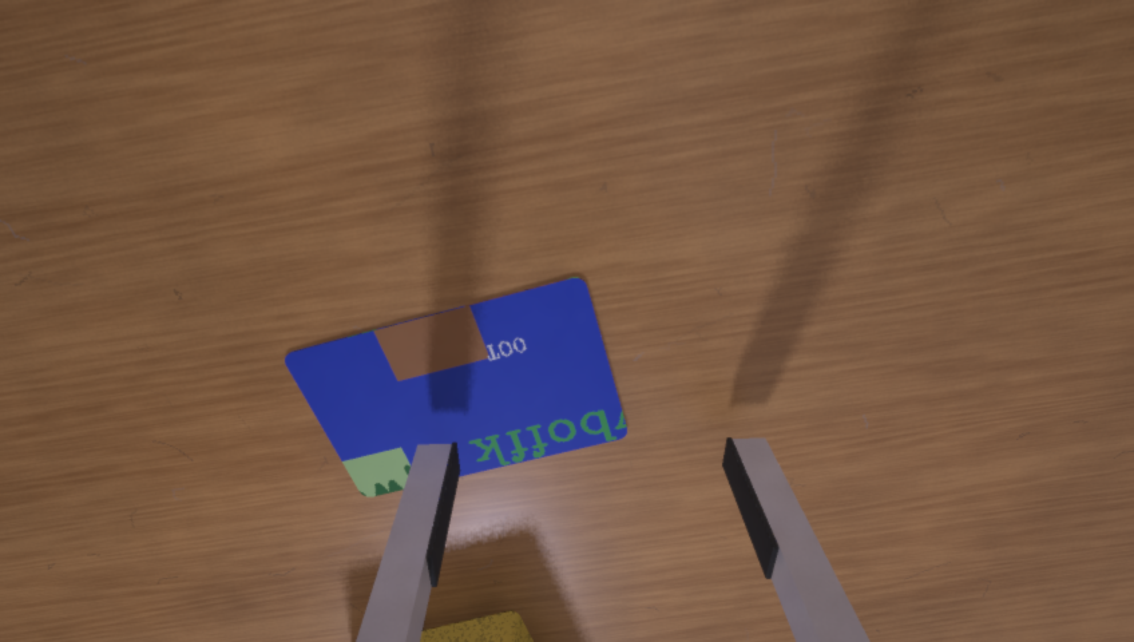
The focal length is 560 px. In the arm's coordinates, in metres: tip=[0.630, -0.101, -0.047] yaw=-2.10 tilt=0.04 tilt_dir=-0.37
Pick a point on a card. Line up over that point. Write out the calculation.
Card: at (466, 385)
Spot straight below the gripper: (590, 434)
Offset right in the image ~ -0.036 m
Offset up in the image ~ 0.018 m
Image right, in the arm's axes = (cos(yaw), sin(yaw)) = (cos(-2.10), sin(-2.10)) = (-0.505, -0.863)
Image up, in the arm's axes = (-sin(yaw), cos(yaw)) = (0.863, -0.505)
Move = offset right * image right + offset up * image up = -0.036 * (-0.505, -0.863) + 0.018 * (0.863, -0.505) = (0.034, 0.022) m
Goal = tip + move = (0.630, -0.101) + (0.034, 0.022) = (0.664, -0.079) m
Distance to move = sqrt(0.034**2 + 0.022**2) = 0.040 m
Lined up already (within 0.02 m)? 0.040 >= 0.02, so no
